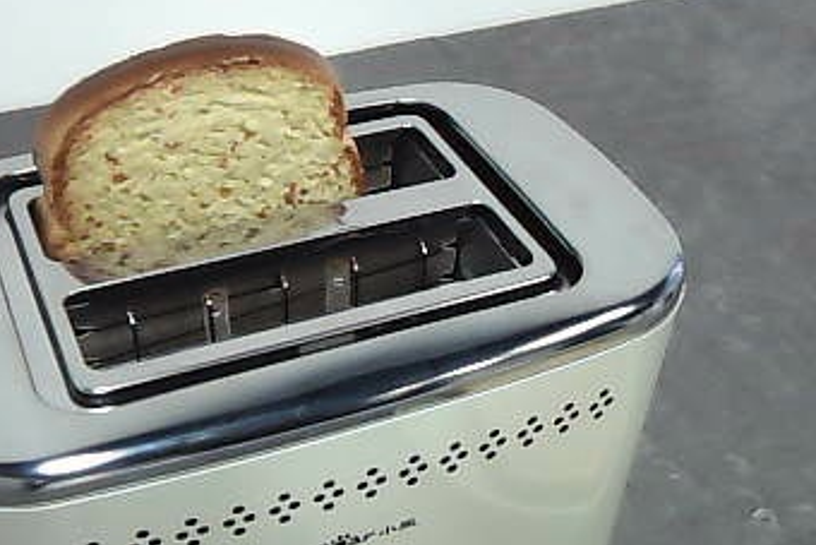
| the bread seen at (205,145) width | 6.4 cm |
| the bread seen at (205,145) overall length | 9.8 cm |
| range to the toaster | 30.0 cm |
